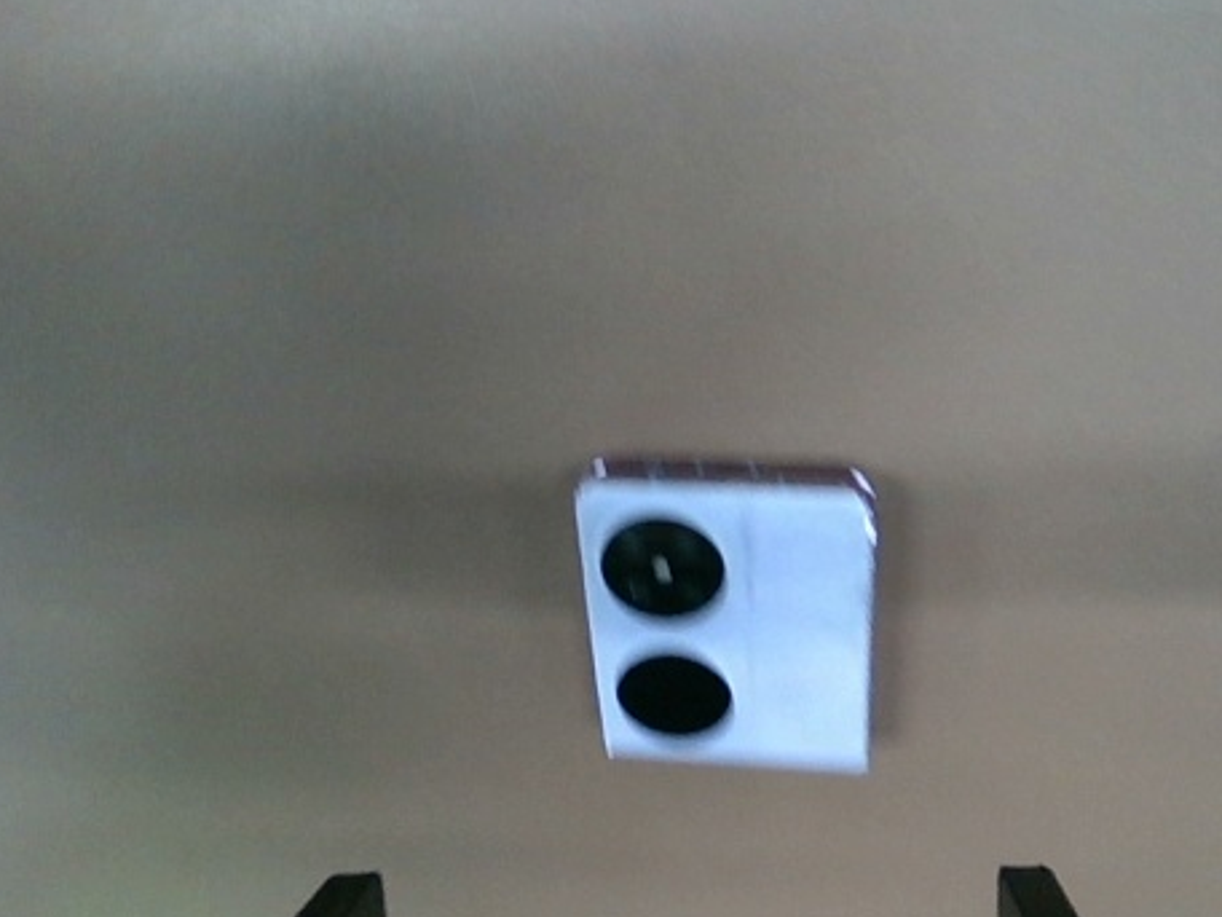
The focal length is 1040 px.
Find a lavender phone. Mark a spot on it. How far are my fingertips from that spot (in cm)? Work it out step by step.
Where the fingertips would meet: pixel (693, 886), depth ≈ 16.4 cm
Lavender phone: pixel (727, 620), depth ≈ 26.6 cm
Ahead = object depth − fingertip depth = 26.6 − 16.4 = 10.2 cm
Right of the fingertips ≈ 0.2 cm
Down from the fingertips ≈ -3.1 cm
Straight-line distance = √(ahead² + right² + down²) = √(10.2² + 0.2² + (-3.1)²) = 10.7 cm
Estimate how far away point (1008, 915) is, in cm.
14.0
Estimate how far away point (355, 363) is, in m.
0.264
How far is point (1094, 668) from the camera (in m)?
0.276
